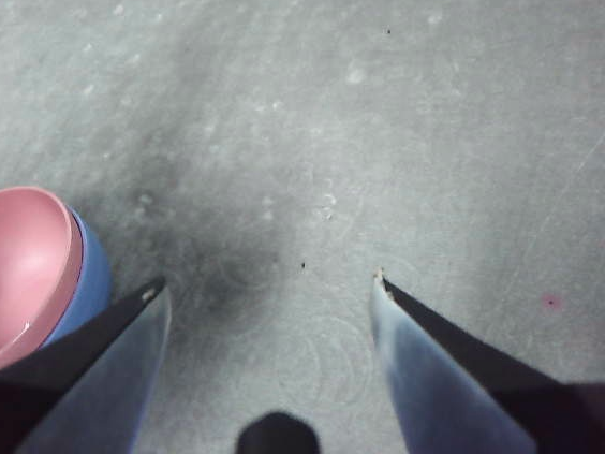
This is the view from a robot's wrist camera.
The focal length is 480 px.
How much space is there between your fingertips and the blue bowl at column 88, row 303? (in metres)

~0.24 metres

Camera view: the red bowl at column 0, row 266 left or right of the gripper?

Left

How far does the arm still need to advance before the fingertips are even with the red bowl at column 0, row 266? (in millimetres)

~243 millimetres

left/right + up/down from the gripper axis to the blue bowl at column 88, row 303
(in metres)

0.13 metres left / 0.12 metres down

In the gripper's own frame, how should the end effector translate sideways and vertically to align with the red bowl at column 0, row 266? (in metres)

0.22 metres left / 0.13 metres down

